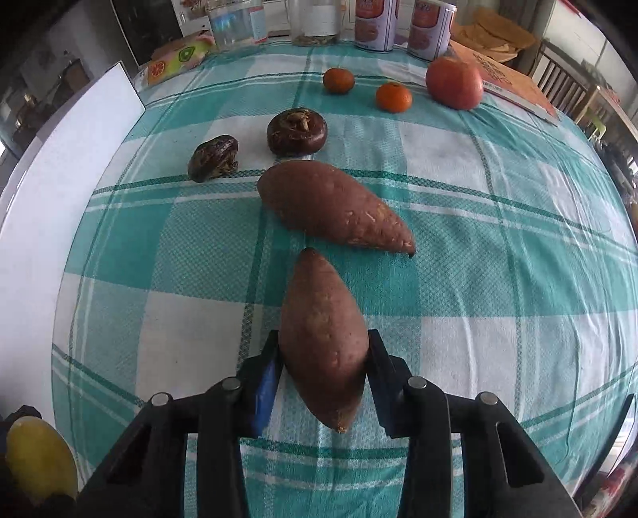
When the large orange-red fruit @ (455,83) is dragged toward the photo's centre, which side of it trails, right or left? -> right
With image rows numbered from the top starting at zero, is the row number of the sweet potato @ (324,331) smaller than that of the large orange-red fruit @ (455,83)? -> no
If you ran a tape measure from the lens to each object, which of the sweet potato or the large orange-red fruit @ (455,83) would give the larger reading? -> the large orange-red fruit
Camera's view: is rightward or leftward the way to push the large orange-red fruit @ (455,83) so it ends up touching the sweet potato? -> leftward
